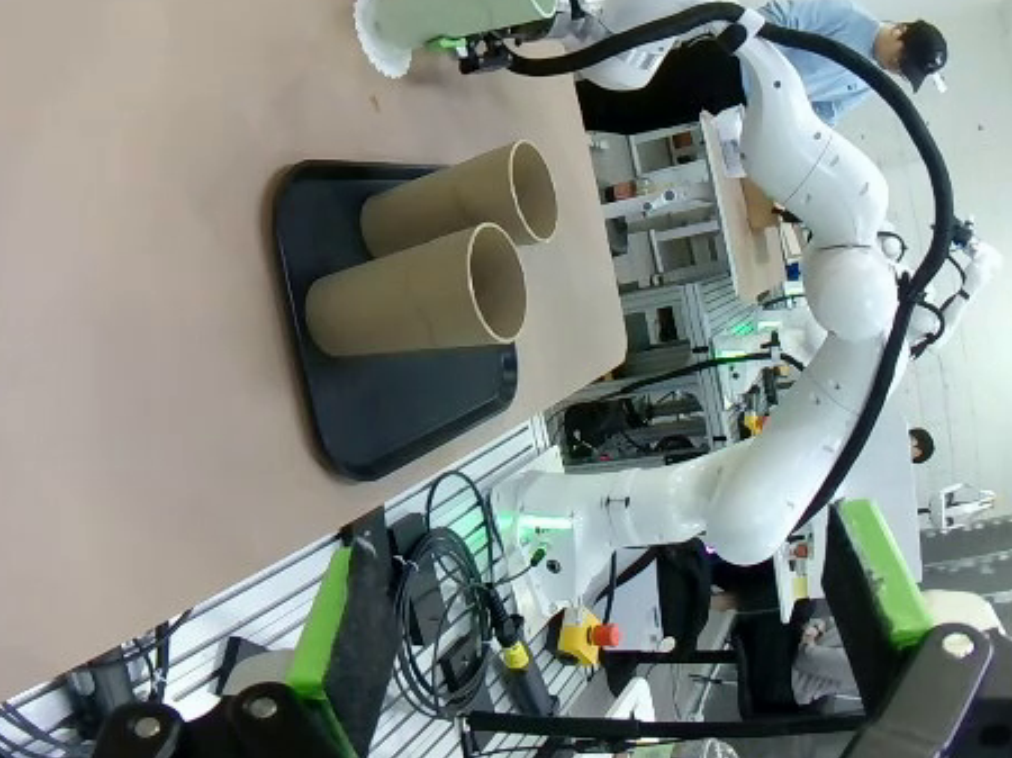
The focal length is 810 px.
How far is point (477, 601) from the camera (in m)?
1.00
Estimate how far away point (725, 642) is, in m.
3.19
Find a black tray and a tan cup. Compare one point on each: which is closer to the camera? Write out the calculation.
Black tray: pixel (383, 408), depth ≈ 68.0 cm
Tan cup: pixel (448, 291), depth ≈ 54.9 cm
Comparison: 54.9 < 68.0
Closer to the camera: tan cup
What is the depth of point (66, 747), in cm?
43.3
